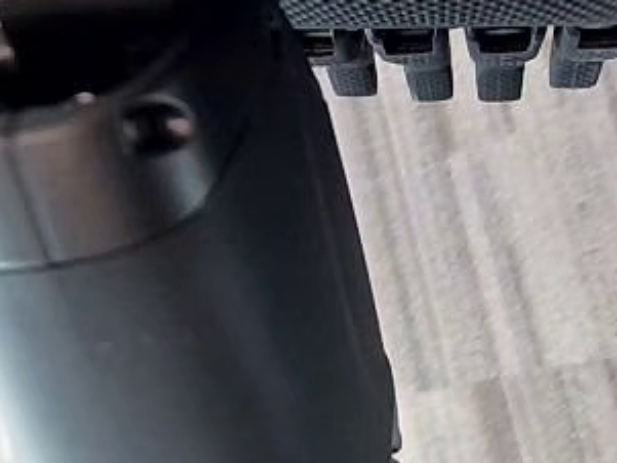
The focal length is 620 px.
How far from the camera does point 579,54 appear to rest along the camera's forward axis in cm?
10.0

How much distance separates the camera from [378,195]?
705mm

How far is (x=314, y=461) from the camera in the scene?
0.060 m

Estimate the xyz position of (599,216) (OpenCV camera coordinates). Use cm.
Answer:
(28.6, -1.3, 56.9)

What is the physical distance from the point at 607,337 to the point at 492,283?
0.125m

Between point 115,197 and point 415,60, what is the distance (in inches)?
3.21

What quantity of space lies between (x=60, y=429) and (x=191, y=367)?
0.038 feet

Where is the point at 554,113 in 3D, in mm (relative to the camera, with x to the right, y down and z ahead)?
(250, -120, 592)

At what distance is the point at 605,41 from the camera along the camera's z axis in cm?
9.5

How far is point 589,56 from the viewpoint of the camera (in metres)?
0.102

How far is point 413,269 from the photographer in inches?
26.78

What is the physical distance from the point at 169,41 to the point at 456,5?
0.117 feet

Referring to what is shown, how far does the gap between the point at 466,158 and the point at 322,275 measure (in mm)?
615

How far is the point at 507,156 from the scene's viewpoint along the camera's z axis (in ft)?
2.034

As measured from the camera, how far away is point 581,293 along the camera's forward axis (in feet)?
1.900

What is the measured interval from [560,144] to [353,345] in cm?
58.9

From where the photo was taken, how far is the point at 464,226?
647 millimetres

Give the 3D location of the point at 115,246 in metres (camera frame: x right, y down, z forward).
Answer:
(-0.013, 0.001, 0.047)
